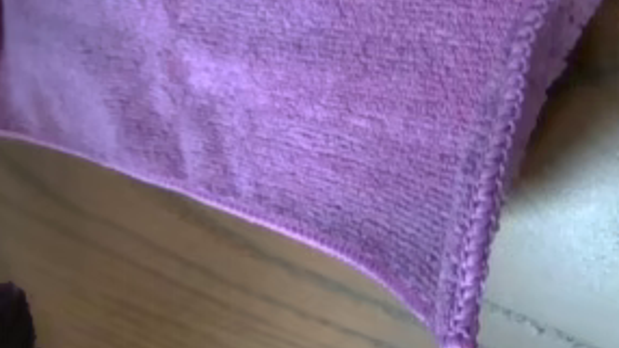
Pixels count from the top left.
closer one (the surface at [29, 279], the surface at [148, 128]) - The surface at [148, 128].
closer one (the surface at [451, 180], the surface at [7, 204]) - The surface at [451, 180].
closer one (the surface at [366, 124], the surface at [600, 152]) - The surface at [600, 152].
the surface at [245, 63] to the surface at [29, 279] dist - 19.6 cm.
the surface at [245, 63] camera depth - 20.7 cm.
